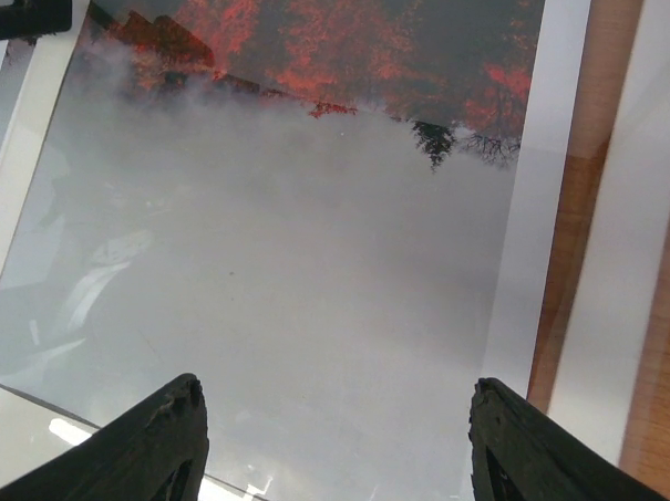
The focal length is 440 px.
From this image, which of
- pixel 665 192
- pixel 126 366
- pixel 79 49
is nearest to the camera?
pixel 665 192

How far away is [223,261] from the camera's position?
7.52 inches

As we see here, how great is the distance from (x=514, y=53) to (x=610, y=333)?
114mm

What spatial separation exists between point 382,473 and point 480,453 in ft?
0.294

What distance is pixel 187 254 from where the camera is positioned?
0.195 m

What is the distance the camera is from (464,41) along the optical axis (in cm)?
17.8

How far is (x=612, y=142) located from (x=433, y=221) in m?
0.073

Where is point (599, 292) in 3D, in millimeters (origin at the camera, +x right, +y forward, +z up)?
(97, 158, -15)

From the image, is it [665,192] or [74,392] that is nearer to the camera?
[665,192]

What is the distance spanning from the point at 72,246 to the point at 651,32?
26.6 cm

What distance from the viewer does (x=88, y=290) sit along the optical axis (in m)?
0.204

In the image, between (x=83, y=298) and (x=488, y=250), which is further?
(x=83, y=298)

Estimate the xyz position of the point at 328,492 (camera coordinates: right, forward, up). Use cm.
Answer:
(-0.3, 17.0, -9.5)

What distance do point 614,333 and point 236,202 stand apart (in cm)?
15.8

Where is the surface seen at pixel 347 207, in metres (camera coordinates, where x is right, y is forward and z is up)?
(0.005, 0.182, 0.018)

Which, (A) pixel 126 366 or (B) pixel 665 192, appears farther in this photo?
(A) pixel 126 366

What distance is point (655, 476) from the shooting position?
149 mm

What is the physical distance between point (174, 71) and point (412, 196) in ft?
0.429

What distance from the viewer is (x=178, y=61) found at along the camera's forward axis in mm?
208

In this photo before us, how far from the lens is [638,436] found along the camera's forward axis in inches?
5.94

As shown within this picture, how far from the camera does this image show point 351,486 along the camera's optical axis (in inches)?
6.64

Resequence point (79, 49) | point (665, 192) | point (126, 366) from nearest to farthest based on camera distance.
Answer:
point (665, 192) < point (126, 366) < point (79, 49)

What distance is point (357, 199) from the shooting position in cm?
18.1
